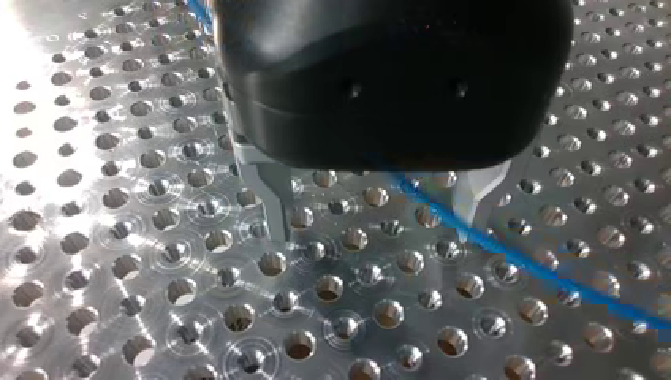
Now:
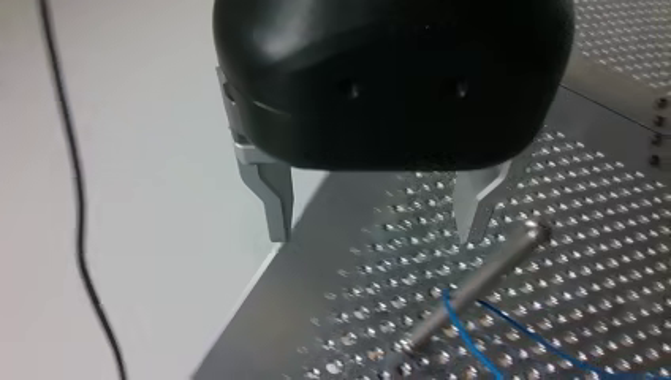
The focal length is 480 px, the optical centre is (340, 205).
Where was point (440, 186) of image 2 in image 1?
out of view
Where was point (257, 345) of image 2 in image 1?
out of view
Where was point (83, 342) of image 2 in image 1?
out of view
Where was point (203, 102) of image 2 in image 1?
out of view
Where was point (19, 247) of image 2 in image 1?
out of view
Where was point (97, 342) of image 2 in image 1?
out of view
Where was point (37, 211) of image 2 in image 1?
out of view
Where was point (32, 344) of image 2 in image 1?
out of view
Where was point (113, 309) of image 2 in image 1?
out of view
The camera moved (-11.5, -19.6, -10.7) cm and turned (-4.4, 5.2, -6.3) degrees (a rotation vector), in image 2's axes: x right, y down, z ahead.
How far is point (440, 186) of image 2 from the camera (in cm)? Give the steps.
Same point in image 1: out of view, so can't triangulate
Depth ≈ 39.3 cm
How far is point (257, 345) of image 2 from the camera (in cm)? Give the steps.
Same point in image 1: out of view, so can't triangulate
Depth ≈ 29.8 cm
